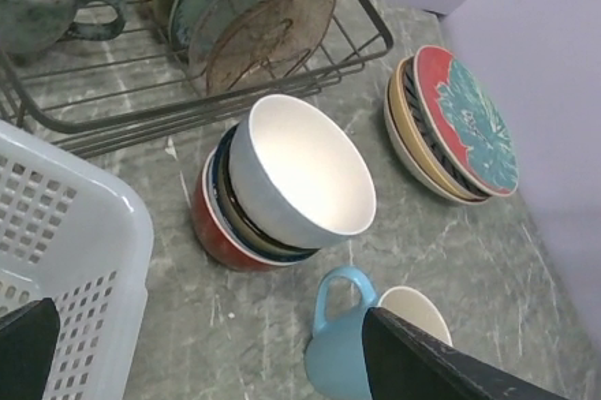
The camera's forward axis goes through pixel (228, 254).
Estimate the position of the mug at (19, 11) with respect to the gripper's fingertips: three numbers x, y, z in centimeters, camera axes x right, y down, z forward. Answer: (-13.4, -18.0, 20.5)
